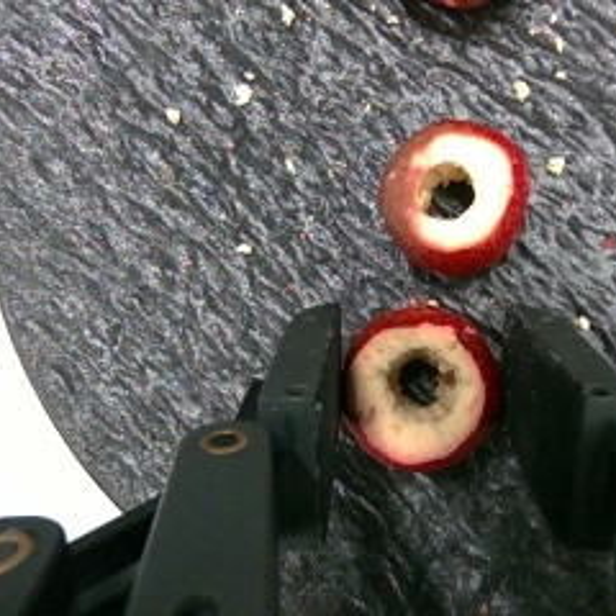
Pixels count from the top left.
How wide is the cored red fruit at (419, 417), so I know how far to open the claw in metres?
About 0.023 m, judging by the image.
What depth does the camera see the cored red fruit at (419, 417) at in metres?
Maybe 0.083 m.
